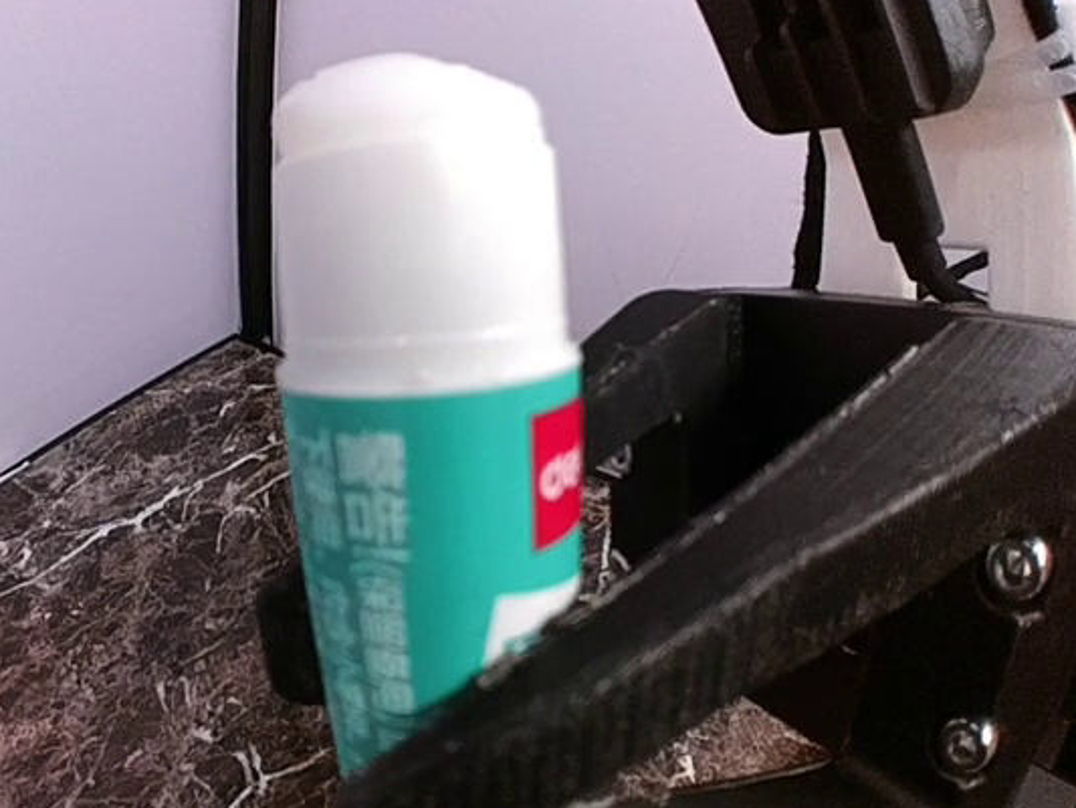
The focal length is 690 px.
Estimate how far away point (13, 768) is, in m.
0.328
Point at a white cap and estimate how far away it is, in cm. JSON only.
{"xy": [414, 178], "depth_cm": 4.0}
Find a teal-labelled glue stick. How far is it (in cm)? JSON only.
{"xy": [428, 374], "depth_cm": 4.3}
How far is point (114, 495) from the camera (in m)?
0.539
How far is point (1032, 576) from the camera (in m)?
0.048
